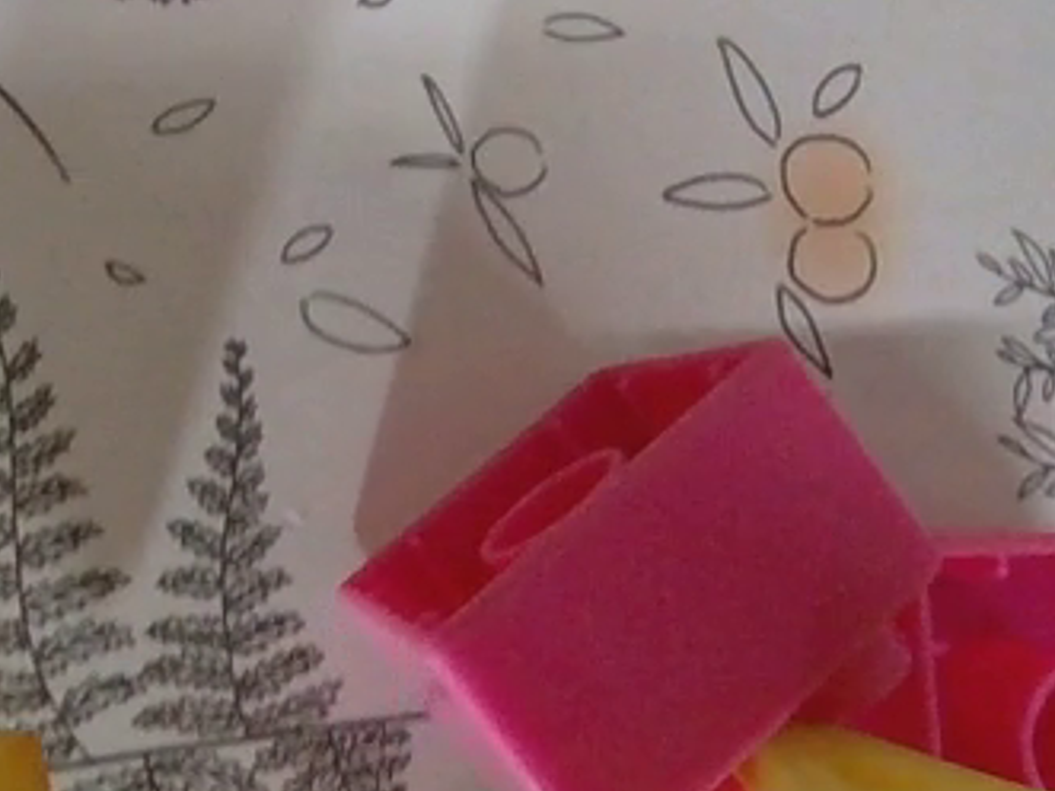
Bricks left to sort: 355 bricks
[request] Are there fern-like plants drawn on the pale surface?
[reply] Yes, on the left side.
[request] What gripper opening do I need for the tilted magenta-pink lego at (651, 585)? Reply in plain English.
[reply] The physical width of the tilted magenta-pink lego at (651, 585) comes out to 31 millimetres.
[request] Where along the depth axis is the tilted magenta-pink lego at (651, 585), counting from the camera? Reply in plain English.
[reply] The tilted magenta-pink lego at (651, 585) sits 77 millimetres from the camera.
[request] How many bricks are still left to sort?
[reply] 355 bricks
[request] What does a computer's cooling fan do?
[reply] It moves air through the computer to carry heat away from its parts.
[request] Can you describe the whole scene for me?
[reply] A bright pink, hollow plastic brick lies tilted on a pale surface printed with dark fern fronds, small leaf shapes and circles. Another pink piece sits at the lower right, with something yellow beside it and a bit of orange-yellow at the lower left corner. Soft shadows fall across the surface, and two of the printed circles are tinted pale orange.
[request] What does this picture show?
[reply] It shows pink toy-like plastic bricks and bits of yellow on a pale surface decorated with line drawings of ferns, leaves and circles.
